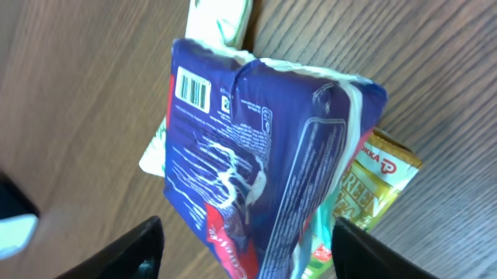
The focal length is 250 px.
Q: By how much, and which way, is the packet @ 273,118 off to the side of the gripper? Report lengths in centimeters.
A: 1.2 cm to the right.
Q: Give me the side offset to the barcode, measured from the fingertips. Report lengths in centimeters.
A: It's 3.2 cm to the left.
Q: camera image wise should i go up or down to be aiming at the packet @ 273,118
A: Camera frame says up.
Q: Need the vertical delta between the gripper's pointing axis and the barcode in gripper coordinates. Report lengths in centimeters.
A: Roughly 3.4 cm up.
